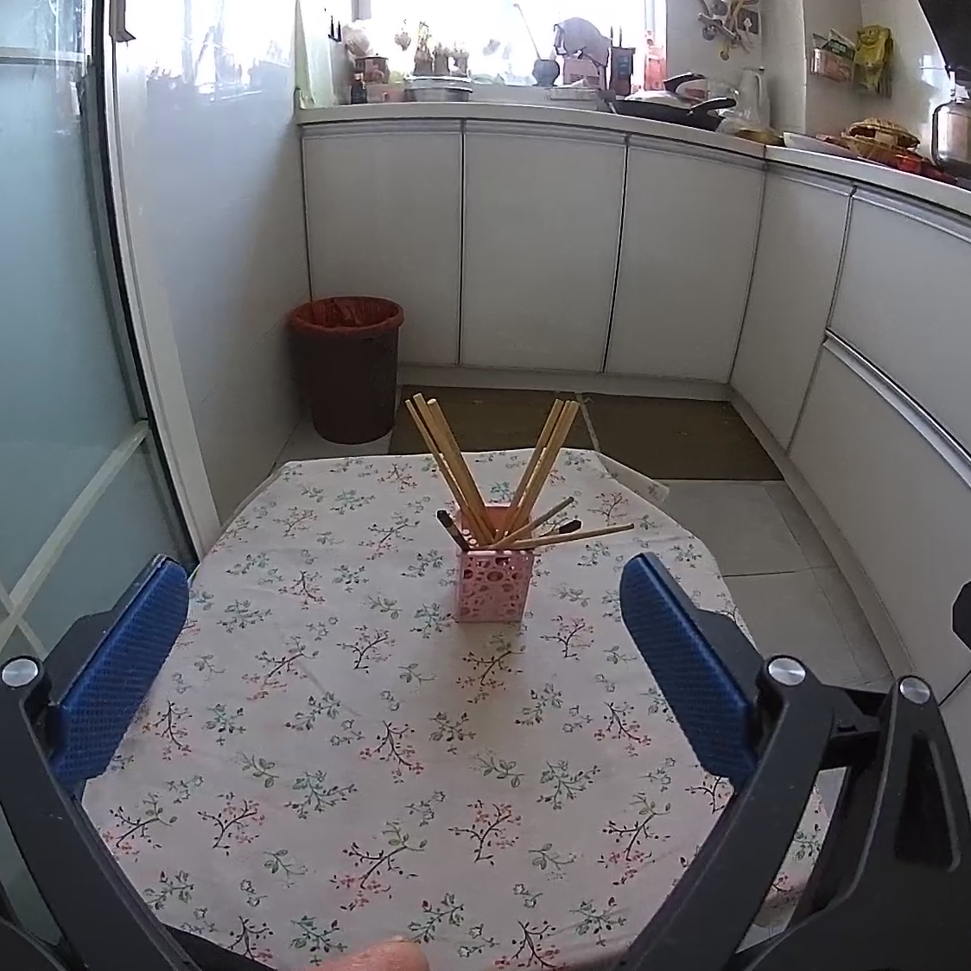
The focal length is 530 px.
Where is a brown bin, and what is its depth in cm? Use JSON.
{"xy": [347, 367], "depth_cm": 117.9}
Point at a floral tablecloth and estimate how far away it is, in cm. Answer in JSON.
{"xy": [390, 730], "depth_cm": 40.7}
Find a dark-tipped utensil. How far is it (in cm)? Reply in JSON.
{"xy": [453, 529], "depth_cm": 49.9}
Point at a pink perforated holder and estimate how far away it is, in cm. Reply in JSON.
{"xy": [494, 585], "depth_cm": 48.9}
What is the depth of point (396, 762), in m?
0.379
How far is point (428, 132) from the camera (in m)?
1.151
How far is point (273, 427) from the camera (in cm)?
119.0
